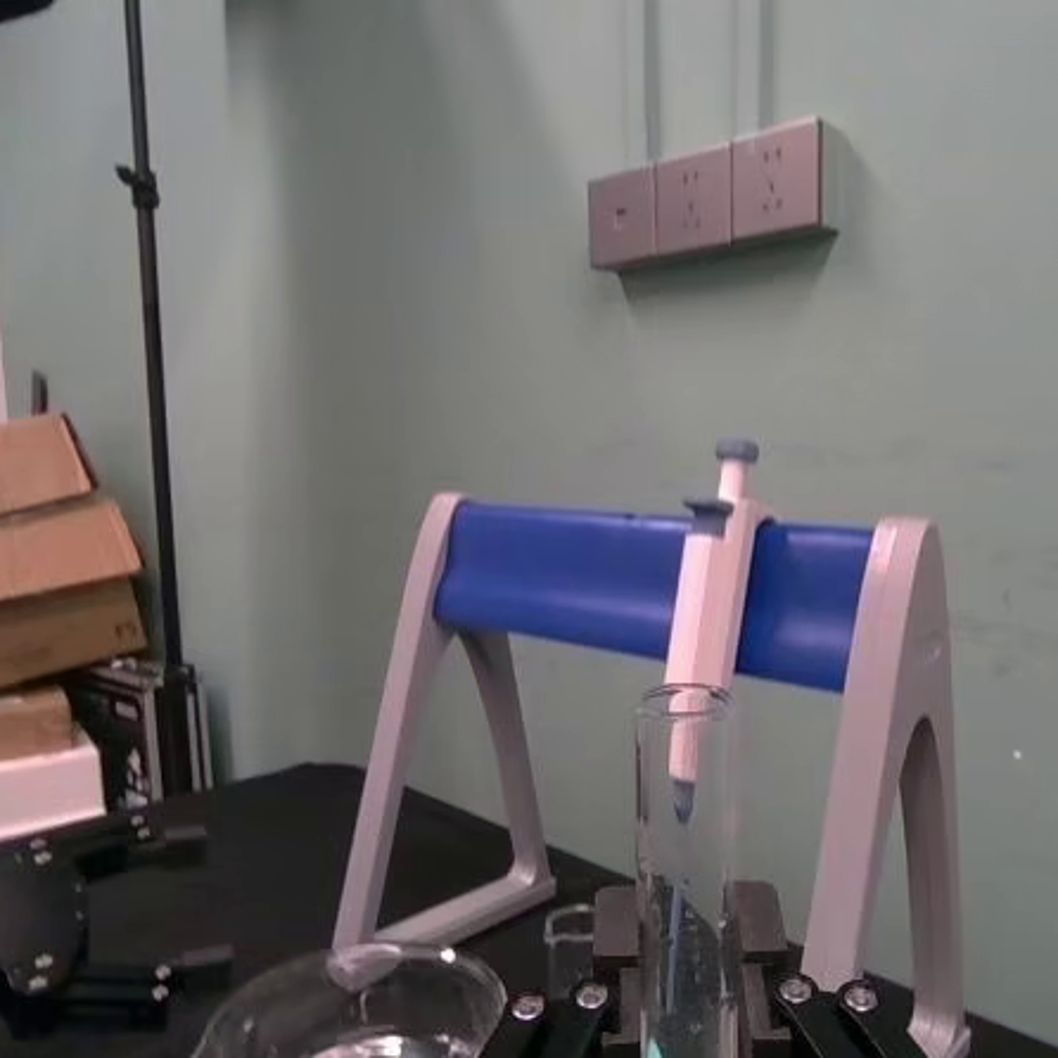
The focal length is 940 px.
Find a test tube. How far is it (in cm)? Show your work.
Location: (686, 824)
Endpoints: (639, 895), (729, 895)
Apparent size = 729 - 639 = 90 px
Real size: about 1.5 cm
Distance = focal length * real size / apparent size = 940 * 1.5 / 90 = 15.7 cm
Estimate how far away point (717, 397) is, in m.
0.905
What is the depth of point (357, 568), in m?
1.354
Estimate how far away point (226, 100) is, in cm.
145.7
